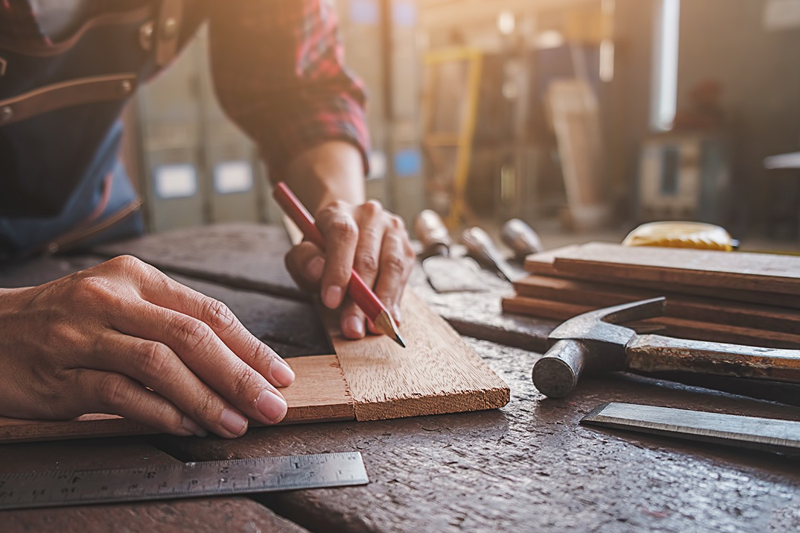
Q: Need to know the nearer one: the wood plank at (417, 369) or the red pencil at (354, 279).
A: wood plank
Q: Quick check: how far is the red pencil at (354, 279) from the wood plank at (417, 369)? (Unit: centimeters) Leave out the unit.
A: 9.2
